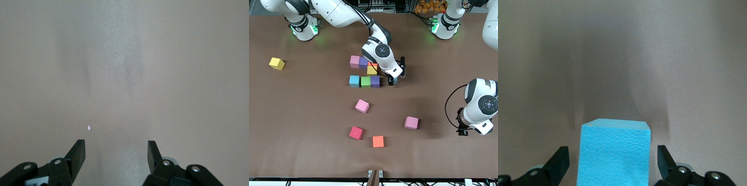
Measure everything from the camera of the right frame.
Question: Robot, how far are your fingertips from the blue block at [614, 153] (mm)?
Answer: 43 mm from the fingertips.

